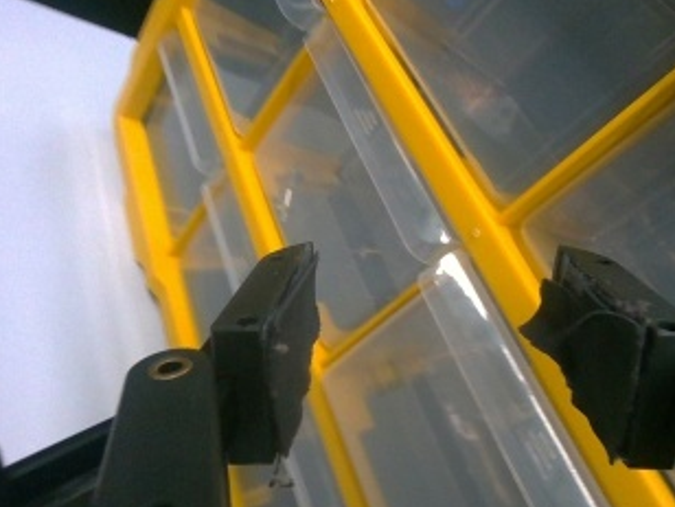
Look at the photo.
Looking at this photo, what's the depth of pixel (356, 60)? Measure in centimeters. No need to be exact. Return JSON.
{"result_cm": 19}
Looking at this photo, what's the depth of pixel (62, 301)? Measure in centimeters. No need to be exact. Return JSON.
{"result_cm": 28}
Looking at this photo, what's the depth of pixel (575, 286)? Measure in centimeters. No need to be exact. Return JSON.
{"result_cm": 9}
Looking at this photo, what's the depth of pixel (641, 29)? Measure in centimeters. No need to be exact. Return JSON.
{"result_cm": 12}
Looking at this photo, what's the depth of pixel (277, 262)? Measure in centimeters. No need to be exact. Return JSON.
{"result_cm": 10}
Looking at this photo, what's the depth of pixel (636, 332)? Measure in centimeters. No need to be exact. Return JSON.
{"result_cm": 7}
